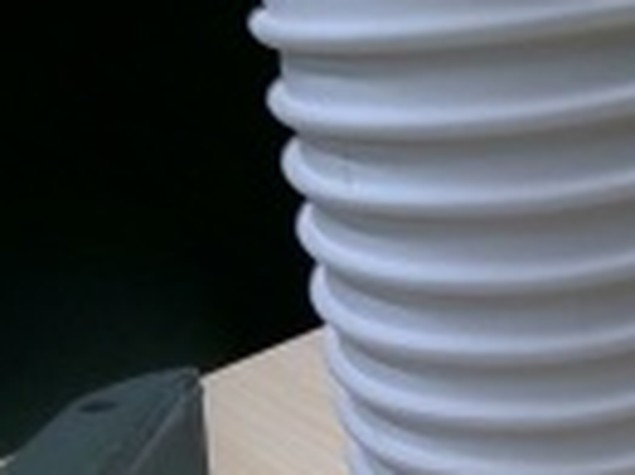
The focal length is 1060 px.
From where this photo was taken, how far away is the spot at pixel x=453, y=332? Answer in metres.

approx. 0.166 m

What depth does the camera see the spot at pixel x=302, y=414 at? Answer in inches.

approx. 21.2 in

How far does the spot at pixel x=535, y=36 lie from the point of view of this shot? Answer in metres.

approx. 0.145 m

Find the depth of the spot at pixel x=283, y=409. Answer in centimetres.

approx. 55.2 cm

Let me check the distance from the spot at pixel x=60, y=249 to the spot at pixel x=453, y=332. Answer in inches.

approx. 43.8 in

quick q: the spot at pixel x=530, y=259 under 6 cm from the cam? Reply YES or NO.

NO

